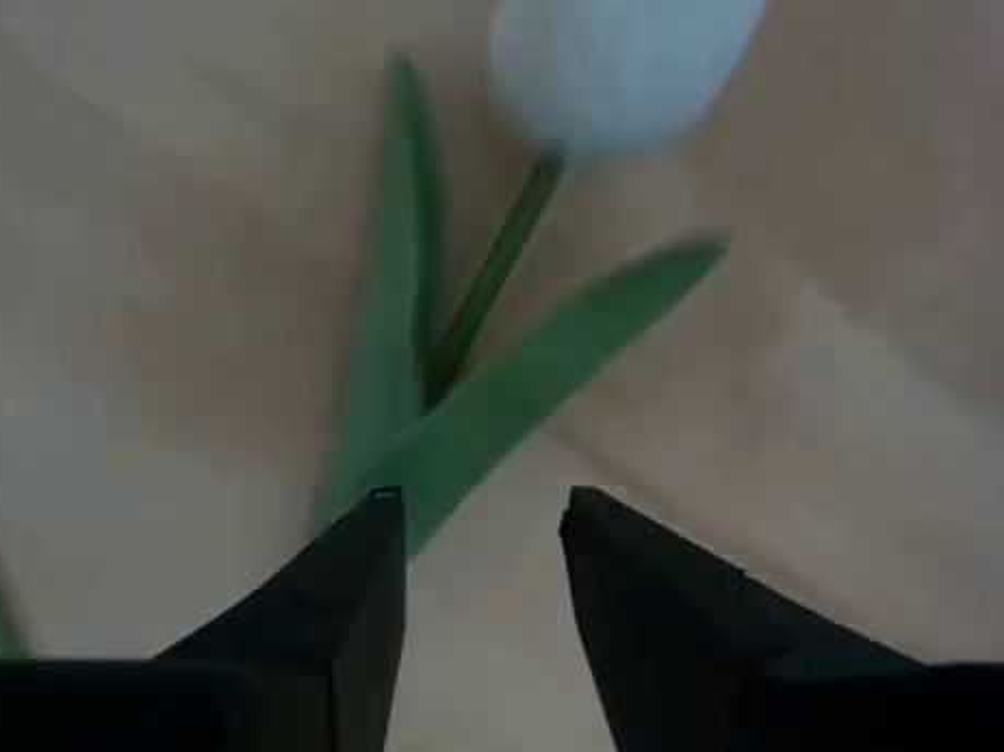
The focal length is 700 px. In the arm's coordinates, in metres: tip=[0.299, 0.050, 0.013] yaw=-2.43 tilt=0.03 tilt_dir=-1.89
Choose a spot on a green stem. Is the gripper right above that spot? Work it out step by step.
Green stem: at (536, 193)
Going straight down, the gripper lands at: (487, 480)
Error right in the picture ≈ 0.008 m
Error up in the picture ≈ 0.046 m
Picture right, in the arm's axes = (cos(yaw), sin(yaw)) = (cos(-2.43), sin(-2.43)) = (-0.757, -0.653)
Picture up, in the arm's axes = (-sin(yaw), cos(yaw)) = (0.653, -0.757)
Move = error right × picture right + error up × picture up = 0.008 × (-0.757, -0.653) + 0.046 × (0.653, -0.757) = (0.024, -0.040) m
New position = tip + move = (0.299, 0.050) + (0.024, -0.040) = (0.323, 0.010) m
Length of the move = √(0.024² + (-0.040)²) = 0.047 m
Lined up (within 0.02 m)? 0.047 ≥ 0.02, so no
